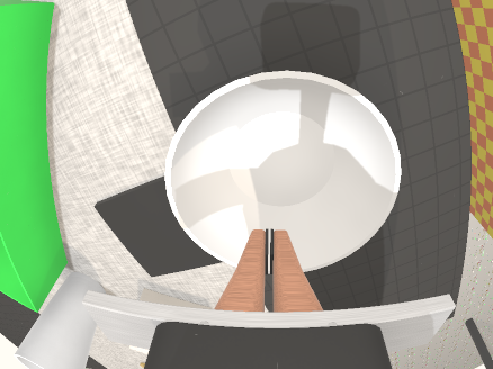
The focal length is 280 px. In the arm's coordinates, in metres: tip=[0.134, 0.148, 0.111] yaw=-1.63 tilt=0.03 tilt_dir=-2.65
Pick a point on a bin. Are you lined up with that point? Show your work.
Bin: at (7, 149)
Where the gripper would land: (268, 166)
Offset right in the picture ~ -0.160 m
Offset up in the picture ~ 0.031 m
Picture right, in the arm's axes = (cos(yaw), sin(yaw)) = (cos(-1.63), sin(-1.63)) = (-0.059, -0.998)
Picture up, in the arm's axes = (-sin(yaw), cos(yaw)) = (0.998, -0.059)
Move = offset right * picture right + offset up * picture up = -0.160 * (-0.059, -0.998) + 0.031 * (0.998, -0.059) = (0.040, 0.158) m
New position = tip + move = (0.134, 0.148) + (0.040, 0.158) = (0.174, 0.306) m
Length of the move = sqrt(0.040**2 + 0.158**2) = 0.163 m
Lined up (within 0.02 m)? 0.163 >= 0.02, so no
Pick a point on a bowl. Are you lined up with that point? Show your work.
Bowl: at (284, 168)
Where the gripper would land: (268, 166)
Offset right in the picture ~ 0.009 m
Offset up in the picture ~ -0.001 m
Picture right, in the arm's axes = (cos(yaw), sin(yaw)) = (cos(-1.63), sin(-1.63)) = (-0.059, -0.998)
Picture up, in the arm's axes = (-sin(yaw), cos(yaw)) = (0.998, -0.059)
Move = offset right * picture right + offset up * picture up = 0.009 * (-0.059, -0.998) + (-0.001) * (0.998, -0.059) = (-0.002, -0.009) m
New position = tip + move = (0.134, 0.148) + (-0.002, -0.009) = (0.132, 0.139) m
Length of the move = sqrt((-0.002)**2 + (-0.009)**2) = 0.009 m
Lined up (within 0.02 m)? 0.009 < 0.02, so yes
